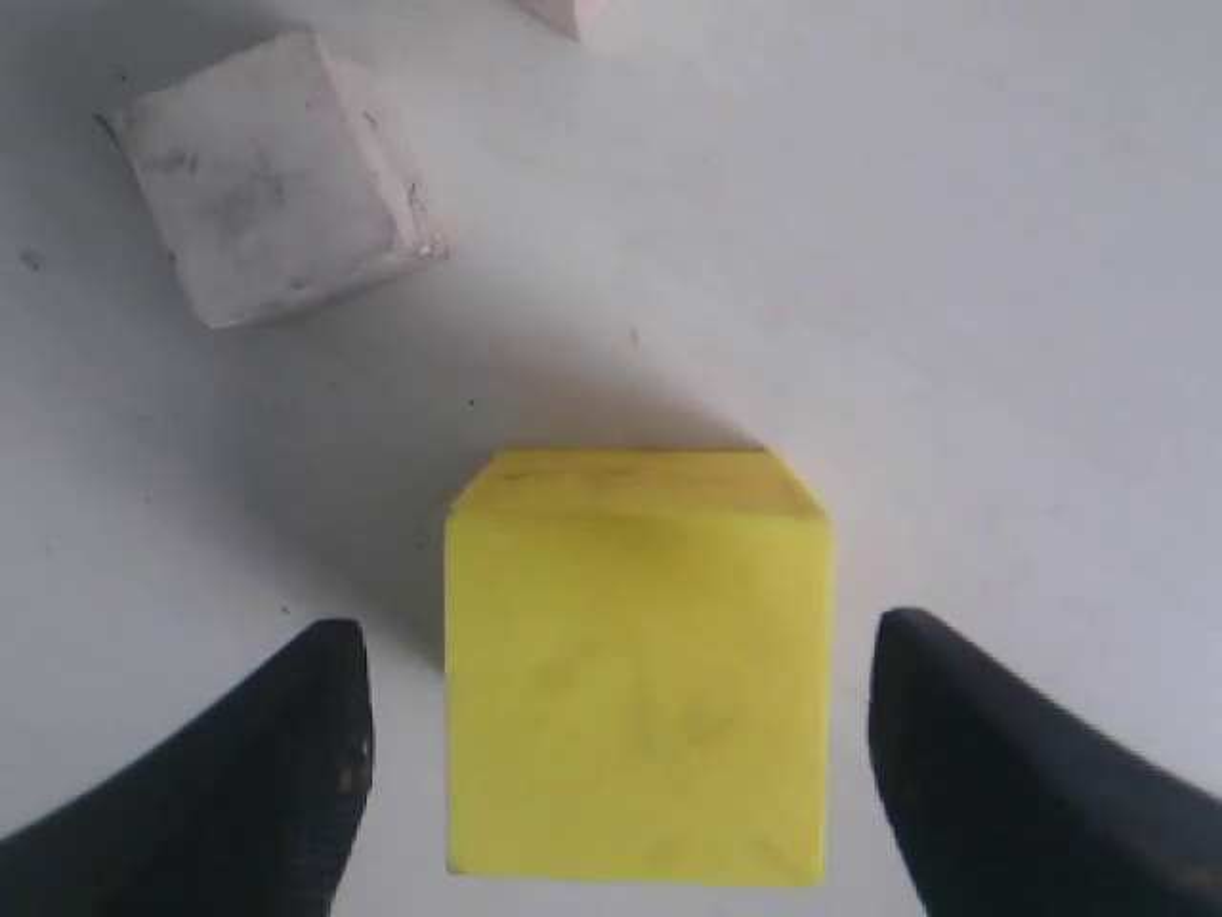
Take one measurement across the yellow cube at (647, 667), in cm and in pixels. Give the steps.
Actual size ≈ 5.9 cm
Endpoints: (445, 667), (829, 667)
Apparent size = 829 − 445 = 384 px
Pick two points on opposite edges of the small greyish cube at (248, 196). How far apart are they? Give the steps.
Actual size ≈ 5.2 cm
Endpoints: (160, 237), (398, 129)
Apparent size = √((398 − 160)² + (237 − 129)²) = 261 px
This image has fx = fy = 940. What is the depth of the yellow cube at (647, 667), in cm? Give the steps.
Distance from the camera = focal length × actual size / apparent size = 940 × 5.9 / 384 = 14.4 cm
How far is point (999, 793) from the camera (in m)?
0.09
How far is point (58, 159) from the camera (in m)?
0.20
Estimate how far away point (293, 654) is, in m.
0.10
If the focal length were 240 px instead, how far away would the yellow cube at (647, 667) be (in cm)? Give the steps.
Distance from the camera = focal length × actual size / apparent size = 240 × 5.9 / 384 = 3.7 cm
